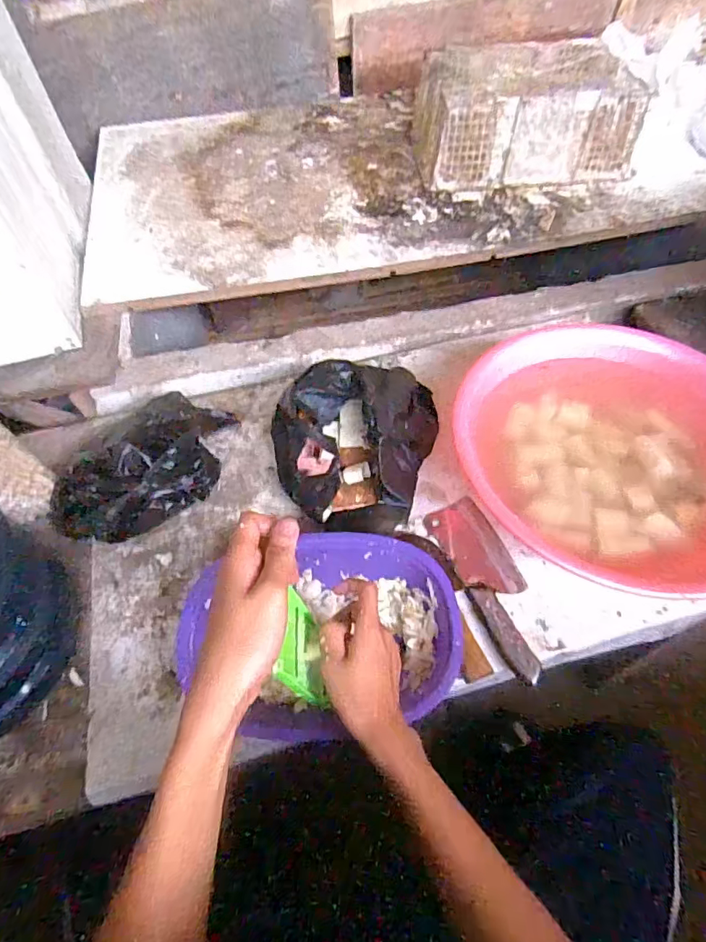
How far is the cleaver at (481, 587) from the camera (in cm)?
63.0
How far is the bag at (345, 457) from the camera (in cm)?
69.4
